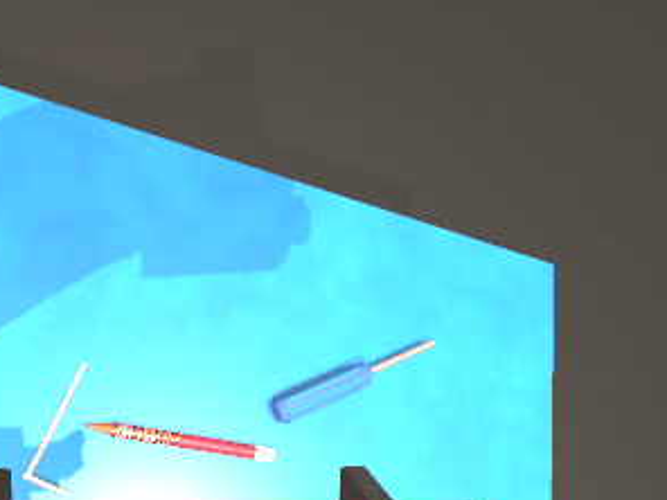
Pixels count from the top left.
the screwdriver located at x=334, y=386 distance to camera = 0.417 m
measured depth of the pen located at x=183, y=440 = 0.362 m
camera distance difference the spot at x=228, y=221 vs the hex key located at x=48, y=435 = 0.124 m
